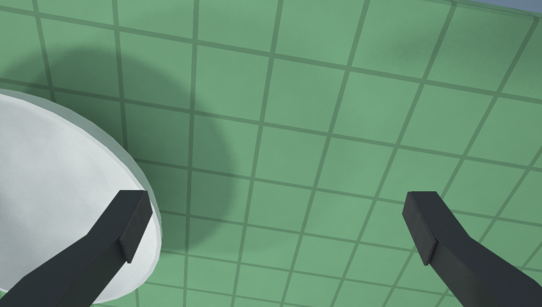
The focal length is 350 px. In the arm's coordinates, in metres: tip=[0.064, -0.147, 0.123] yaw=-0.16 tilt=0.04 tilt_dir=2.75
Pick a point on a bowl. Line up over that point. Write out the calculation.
Bowl: pixel (63, 190)
Where the gripper would land: (284, 88)
Offset right in the image ~ -0.167 m
Offset up in the image ~ -0.082 m
Image right, in the arm's axes = (cos(yaw), sin(yaw)) = (cos(-0.16), sin(-0.16)) = (0.987, -0.159)
Image up, in the arm's axes = (-sin(yaw), cos(yaw)) = (0.159, 0.987)
Move = offset right * image right + offset up * image up = -0.167 * (0.987, -0.159) + (-0.082) * (0.159, 0.987) = (-0.178, -0.054) m
Target = tip + move = (0.064, -0.147) + (-0.178, -0.054) = (-0.114, -0.201) m
Distance to move = sqrt((-0.178)**2 + (-0.054)**2) = 0.186 m
Already lined up (within 0.02 m)? 0.186 >= 0.02, so no
